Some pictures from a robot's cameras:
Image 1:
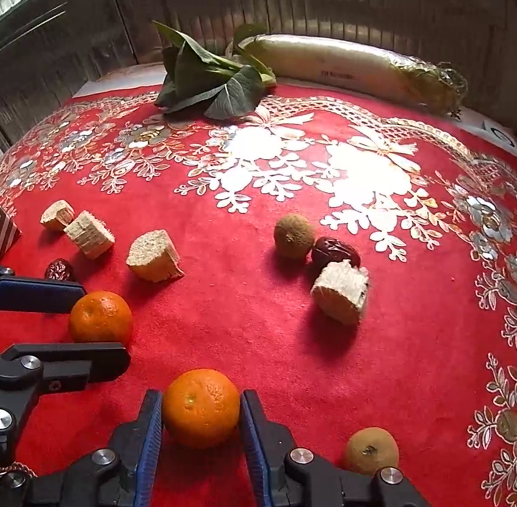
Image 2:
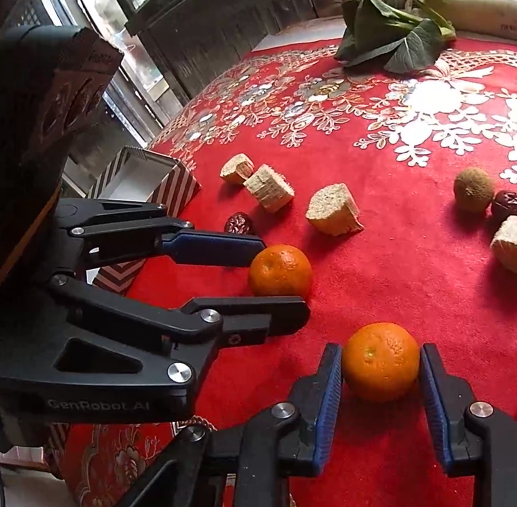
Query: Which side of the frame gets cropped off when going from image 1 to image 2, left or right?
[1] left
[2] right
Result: [2] right
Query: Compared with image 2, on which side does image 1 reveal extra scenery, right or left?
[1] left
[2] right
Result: [2] right
